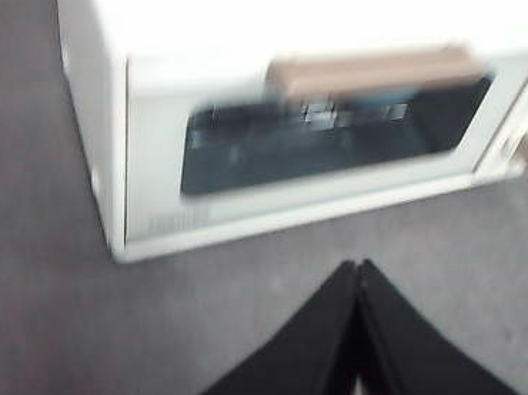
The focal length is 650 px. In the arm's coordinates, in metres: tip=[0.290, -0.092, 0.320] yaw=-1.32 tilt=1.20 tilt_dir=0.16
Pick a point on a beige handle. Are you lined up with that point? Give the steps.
Beige handle: at (435, 67)
Where the gripper would land if it went straight down: below the image
Offset right in the image ≈ 0.073 m
Offset up in the image ≈ 0.251 m
Image right, in the arm's axes = (cos(yaw), sin(yaw)) = (cos(-1.32), sin(-1.32)) = (0.248, -0.969)
Image up, in the arm's axes = (-sin(yaw), cos(yaw)) = (0.969, 0.248)
Move = offset right * image right + offset up * image up = 0.073 * (0.248, -0.969) + 0.251 * (0.969, 0.248) = (0.261, -0.008) m
New position = tip + move = (0.290, -0.092) + (0.261, -0.008) = (0.551, -0.100) m
Length of the move = sqrt(0.261^2 + (-0.008)^2) = 0.261 m
Lined up (within 0.02 m)? 0.261 >= 0.02, so no
